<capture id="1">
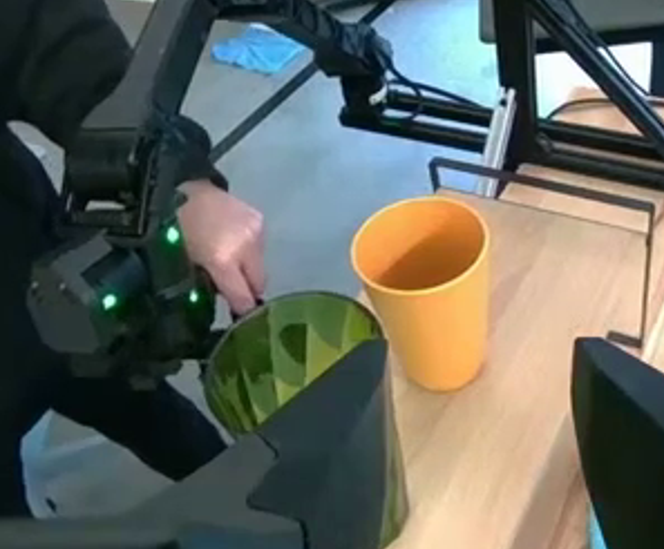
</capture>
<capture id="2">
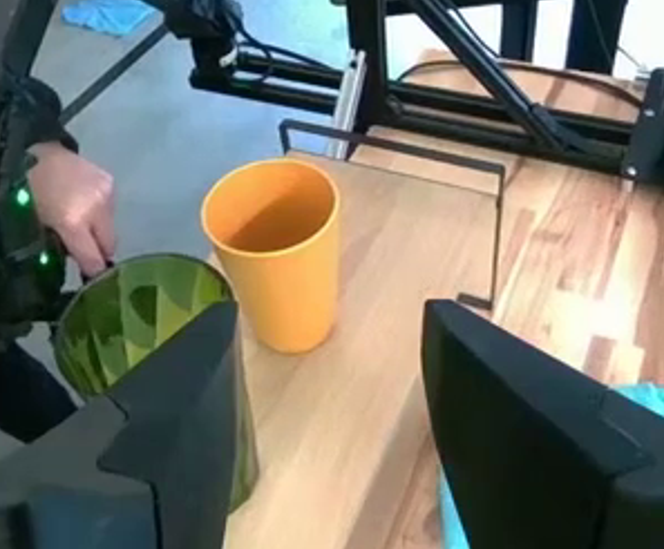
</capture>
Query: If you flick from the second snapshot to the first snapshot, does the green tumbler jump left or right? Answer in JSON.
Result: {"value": "right"}
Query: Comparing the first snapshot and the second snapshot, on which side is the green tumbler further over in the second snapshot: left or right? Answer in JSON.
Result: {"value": "left"}
